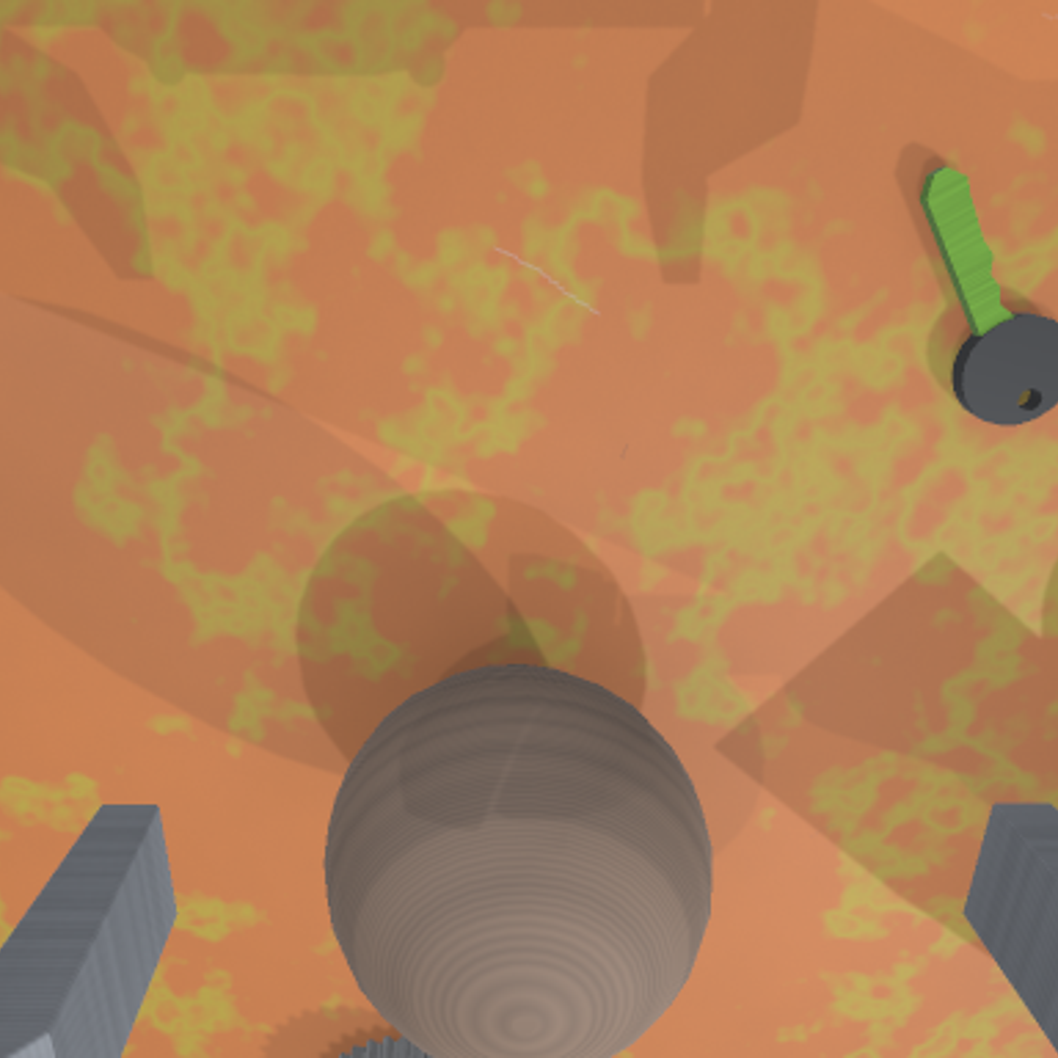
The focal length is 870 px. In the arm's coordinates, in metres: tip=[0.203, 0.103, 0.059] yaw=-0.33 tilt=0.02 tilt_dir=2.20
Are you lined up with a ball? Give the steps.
Ball: pixel (519, 869)
Where the gripper would land: (528, 530)
Offset right in the image: about -0.003 m
Offset up in the image: about -0.028 m
Image right, in the arm's axes = (cos(yaw), sin(yaw)) = (cos(-0.33), sin(-0.33)) = (0.946, -0.324)
Image up, in the arm's axes = (-sin(yaw), cos(yaw)) = (0.324, 0.946)
Move = offset right * image right + offset up * image up = -0.003 * (0.946, -0.324) + (-0.028) * (0.324, 0.946) = (-0.012, -0.026) m
Goal = tip + move = (0.203, 0.103) + (-0.012, -0.026) = (0.191, 0.077) m
Distance to move = sqrt((-0.012)^2 + (-0.026)^2) = 0.029 m
Lined up (within 0.02 m)? 0.029 >= 0.02, so no
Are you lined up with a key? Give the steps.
Key: pixel (998, 334)
Where the gripper would land: (528, 530)
Offset right in the image: about 0.079 m
Offset up in the image: about 0.038 m
Image right, in the arm's axes = (cos(yaw), sin(yaw)) = (cos(-0.33), sin(-0.33)) = (0.946, -0.324)
Image up, in the arm's axes = (-sin(yaw), cos(yaw)) = (0.324, 0.946)
Move = offset right * image right + offset up * image up = 0.079 * (0.946, -0.324) + 0.038 * (0.324, 0.946) = (0.087, 0.010) m
Goal = tip + move = (0.203, 0.103) + (0.087, 0.010) = (0.290, 0.113) m
Distance to move = sqrt(0.087^2 + 0.010^2) = 0.088 m
Lined up (within 0.02 m)? 0.088 >= 0.02, so no
